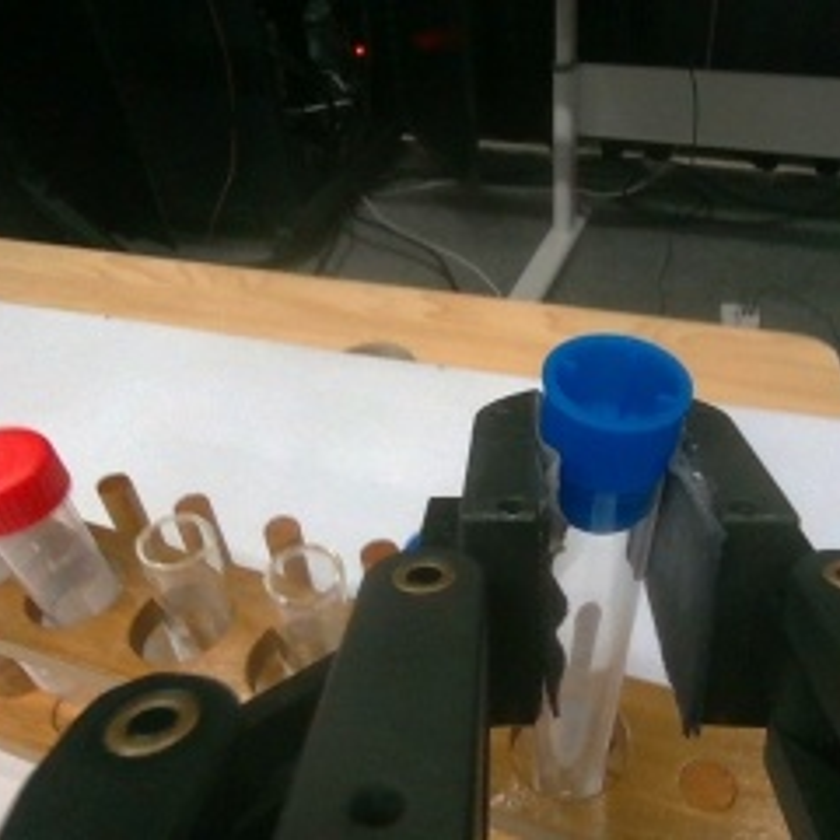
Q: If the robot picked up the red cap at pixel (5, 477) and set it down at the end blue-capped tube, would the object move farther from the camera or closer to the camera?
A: Closer
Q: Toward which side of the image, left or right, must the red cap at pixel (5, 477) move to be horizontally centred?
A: Right
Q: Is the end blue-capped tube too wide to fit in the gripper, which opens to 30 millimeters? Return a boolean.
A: False
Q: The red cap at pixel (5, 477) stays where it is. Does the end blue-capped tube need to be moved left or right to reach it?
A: Left
